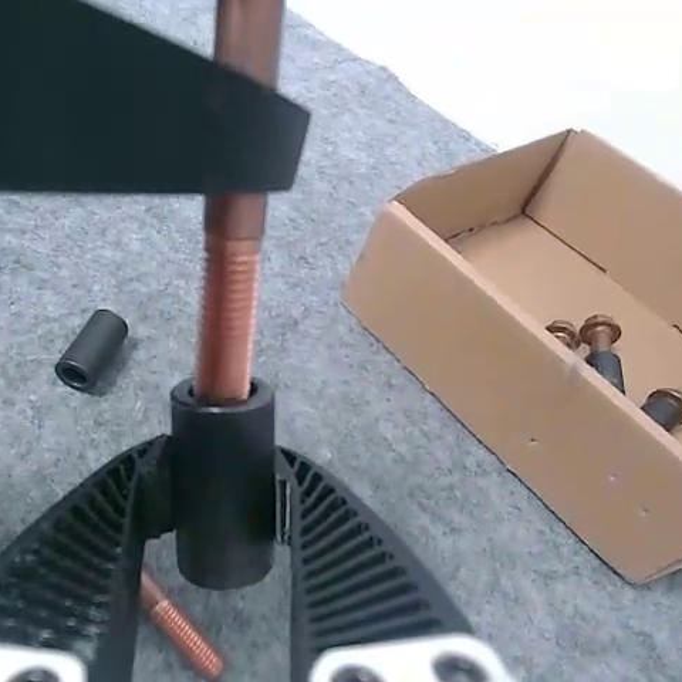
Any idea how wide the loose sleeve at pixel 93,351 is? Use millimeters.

My estimate is 18 mm.

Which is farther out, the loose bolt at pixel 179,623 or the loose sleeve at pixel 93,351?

The more distant is the loose sleeve.

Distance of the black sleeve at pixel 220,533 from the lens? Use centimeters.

About 12.2 cm from the camera.

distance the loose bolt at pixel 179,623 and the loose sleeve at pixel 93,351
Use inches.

Close to 4.4 in.

